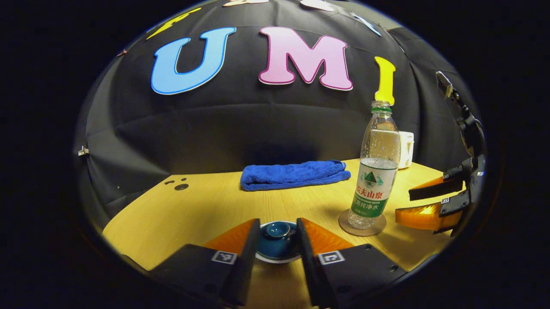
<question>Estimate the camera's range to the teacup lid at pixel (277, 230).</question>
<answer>5 inches</answer>
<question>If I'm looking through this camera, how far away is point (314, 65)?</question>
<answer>14 inches</answer>
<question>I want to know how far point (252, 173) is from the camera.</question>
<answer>17 inches</answer>
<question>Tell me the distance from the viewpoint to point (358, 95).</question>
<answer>16 inches</answer>
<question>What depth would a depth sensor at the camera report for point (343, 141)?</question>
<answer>19 inches</answer>
